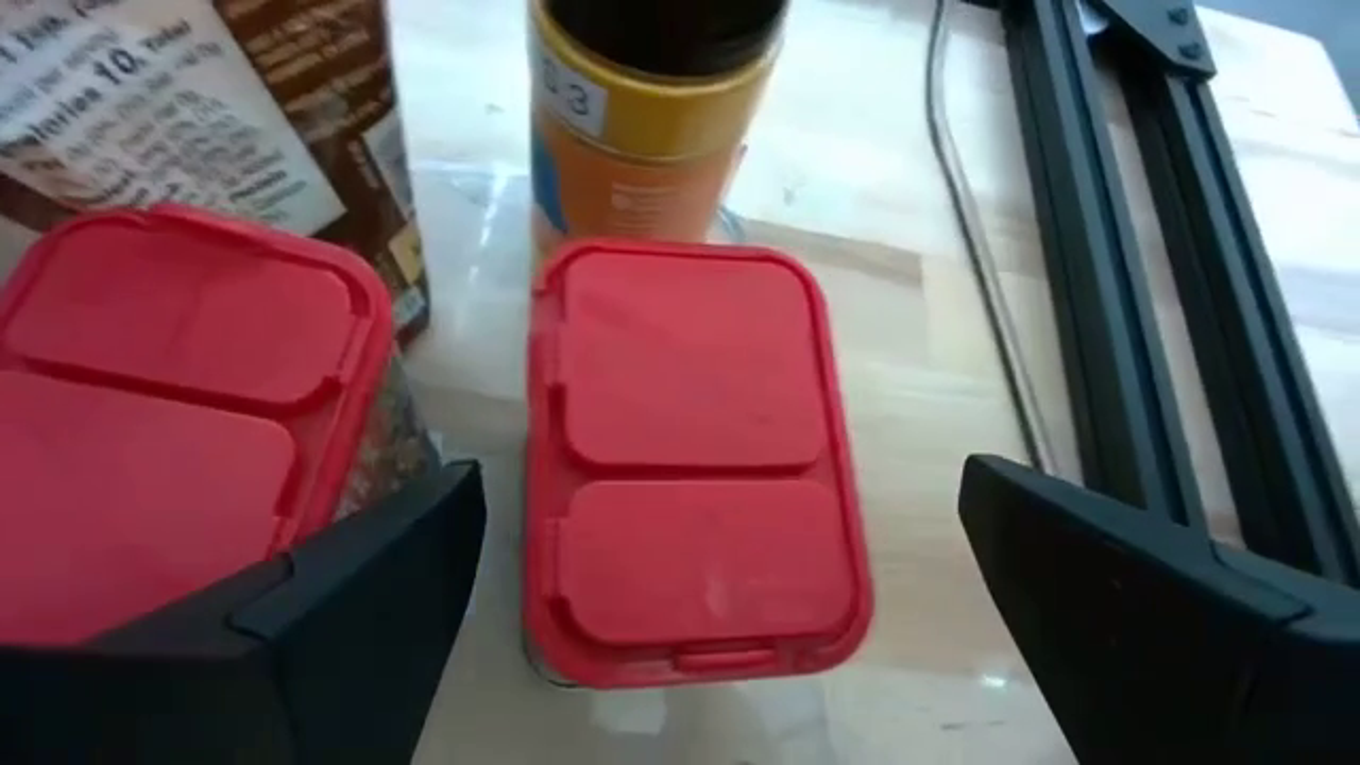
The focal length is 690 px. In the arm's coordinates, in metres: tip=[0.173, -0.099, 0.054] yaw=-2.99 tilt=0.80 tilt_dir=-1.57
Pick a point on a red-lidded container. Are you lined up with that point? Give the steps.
Red-lidded container: pixel (695, 566)
Where the gripper would land if lowered straight down: (742, 498)
Error right in the picture ≈ -0.010 m
Error up in the picture ≈ -0.014 m
Picture right, in the arm's axes = (cos(yaw), sin(yaw)) = (cos(-2.99), sin(-2.99)) = (-0.989, -0.151)
Picture up, in the arm's axes = (-sin(yaw), cos(yaw)) = (0.151, -0.989)
Move = error right × picture right + error up × picture up = -0.010 × (-0.989, -0.151) + (-0.014) × (0.151, -0.989) = (0.008, 0.015) m
Goal = tip + move = (0.173, -0.099) + (0.008, 0.015) = (0.181, -0.084) m
Distance to move = √(0.008² + 0.015²) = 0.017 m
Lined up (within 0.02 m)? 0.017 < 0.02, so yes
